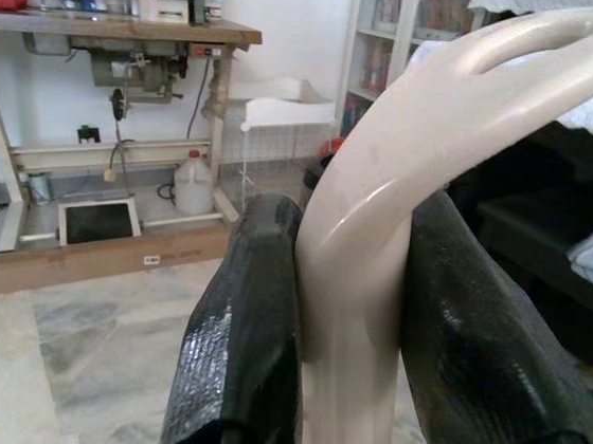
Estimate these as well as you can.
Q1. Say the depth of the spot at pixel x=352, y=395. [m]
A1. Roughly 0.086 meters.

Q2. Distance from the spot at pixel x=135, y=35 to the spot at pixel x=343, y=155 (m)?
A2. Roughly 1.249 meters.

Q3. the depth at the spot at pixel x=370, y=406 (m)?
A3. Roughly 0.089 meters.

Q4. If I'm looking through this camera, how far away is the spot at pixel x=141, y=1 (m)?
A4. Roughly 1.193 meters.

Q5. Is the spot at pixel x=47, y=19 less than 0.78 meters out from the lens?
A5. No.

